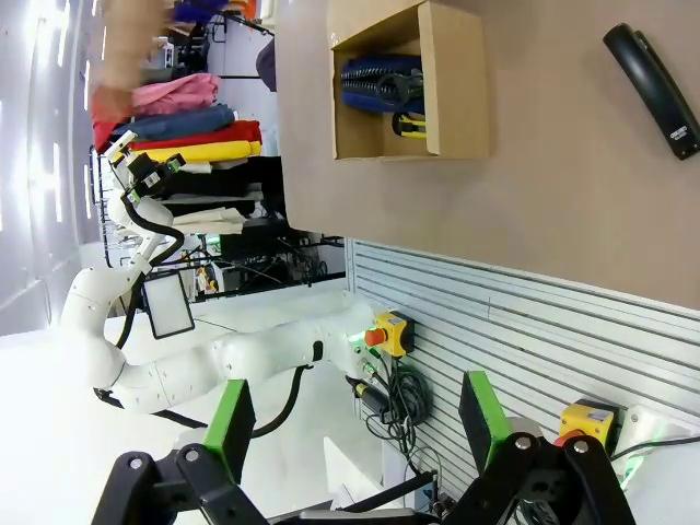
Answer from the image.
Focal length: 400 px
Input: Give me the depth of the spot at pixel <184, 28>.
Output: Close to 4292 millimeters.
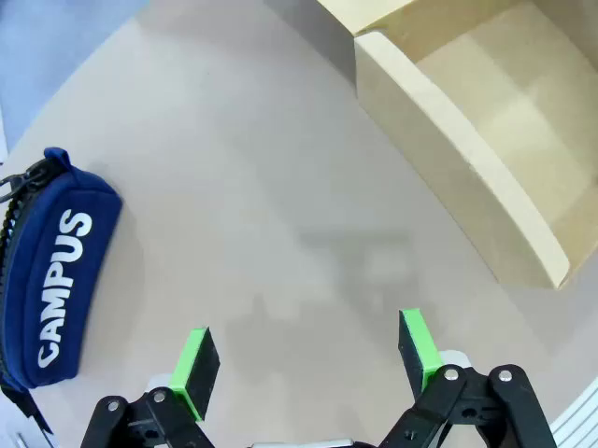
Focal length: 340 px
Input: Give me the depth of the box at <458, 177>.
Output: Close to 181 millimeters.
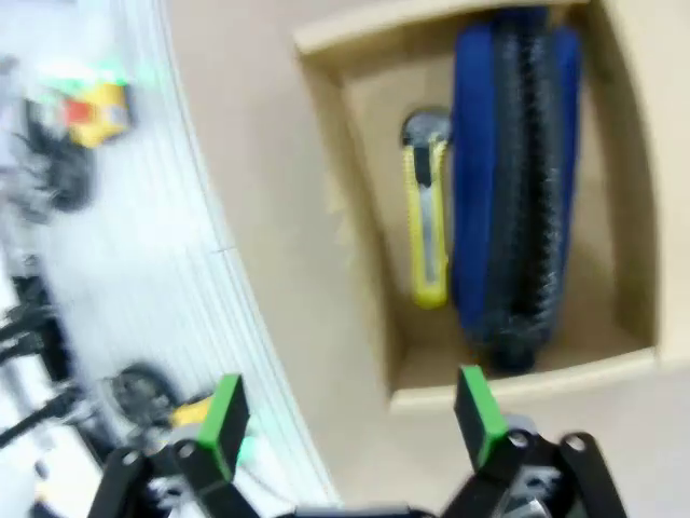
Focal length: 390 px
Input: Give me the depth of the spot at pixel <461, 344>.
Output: Close to 281 millimeters.
